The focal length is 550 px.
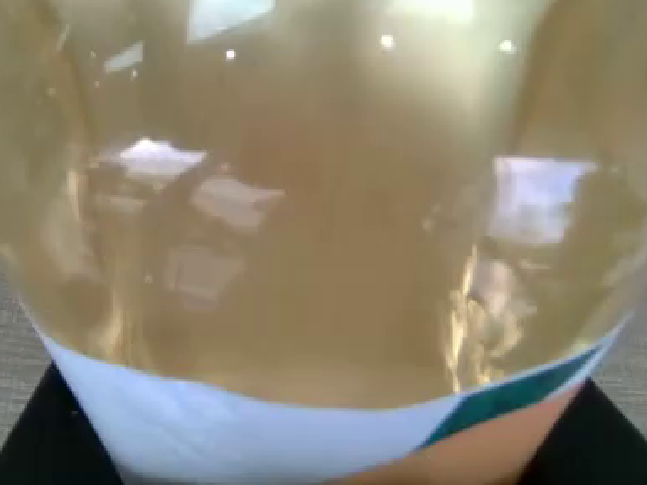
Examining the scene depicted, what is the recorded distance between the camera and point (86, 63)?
0.188 meters

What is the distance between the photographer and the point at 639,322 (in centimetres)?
23.8

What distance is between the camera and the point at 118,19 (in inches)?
7.72

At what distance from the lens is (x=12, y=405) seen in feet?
0.494

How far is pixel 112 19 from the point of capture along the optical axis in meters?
0.195

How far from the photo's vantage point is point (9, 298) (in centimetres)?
16.4
